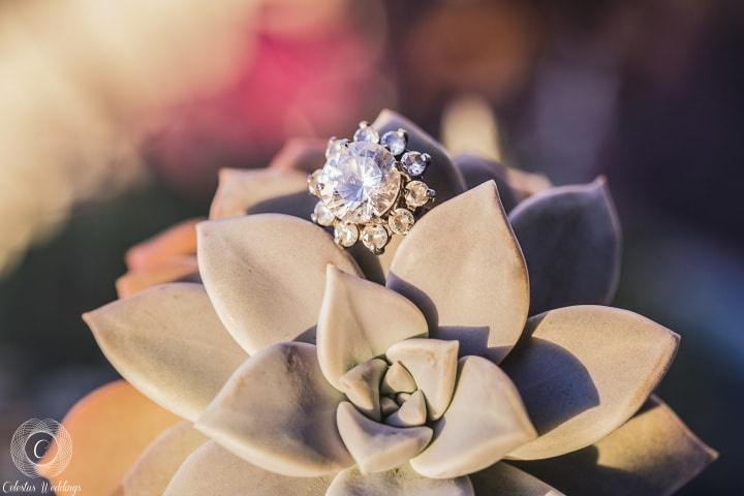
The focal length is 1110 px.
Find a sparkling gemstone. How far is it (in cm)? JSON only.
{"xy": [360, 182], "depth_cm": 14.1}
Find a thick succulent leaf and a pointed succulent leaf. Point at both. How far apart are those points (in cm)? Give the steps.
Thick succulent leaf: at (585, 374), depth ≈ 13.0 cm
Pointed succulent leaf: at (465, 273), depth ≈ 13.3 cm
Offset across the image ≈ 1.8 cm
Depth offset = 13.3 − 13.0 = 0.3 cm
Distance = √(offset across the image² + depth offset²) = √(1.8² + 0.3²) = 1.8 cm
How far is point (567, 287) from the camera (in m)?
0.15
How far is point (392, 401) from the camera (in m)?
0.13
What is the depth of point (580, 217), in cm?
15.1
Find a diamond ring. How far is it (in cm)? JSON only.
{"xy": [370, 187], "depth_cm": 14.1}
